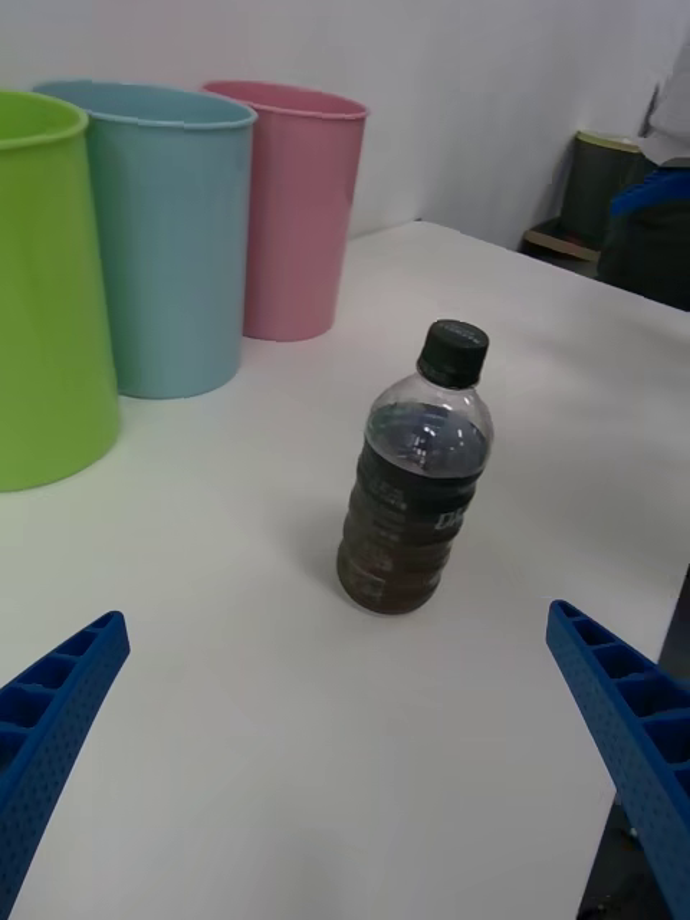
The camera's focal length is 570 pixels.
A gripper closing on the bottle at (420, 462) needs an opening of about 2.4 inches.
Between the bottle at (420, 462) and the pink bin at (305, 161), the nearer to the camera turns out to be the bottle.
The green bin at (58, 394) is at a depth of 14.7 inches.
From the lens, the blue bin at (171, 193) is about 15.7 inches away.
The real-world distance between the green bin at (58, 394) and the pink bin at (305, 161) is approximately 12.0 inches.
